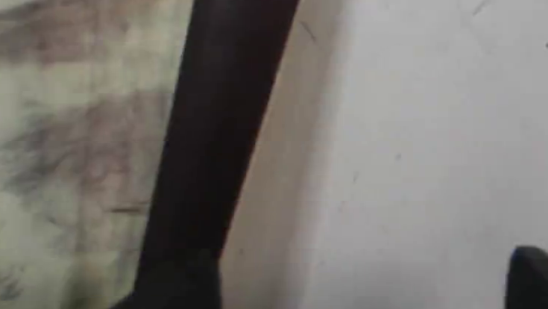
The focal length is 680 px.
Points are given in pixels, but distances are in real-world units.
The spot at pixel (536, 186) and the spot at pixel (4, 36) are 0.120 metres apart.
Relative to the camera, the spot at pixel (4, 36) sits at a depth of 0.159 metres.
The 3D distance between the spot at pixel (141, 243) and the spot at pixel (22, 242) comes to 0.026 metres.
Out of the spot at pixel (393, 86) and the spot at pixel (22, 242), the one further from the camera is the spot at pixel (22, 242).
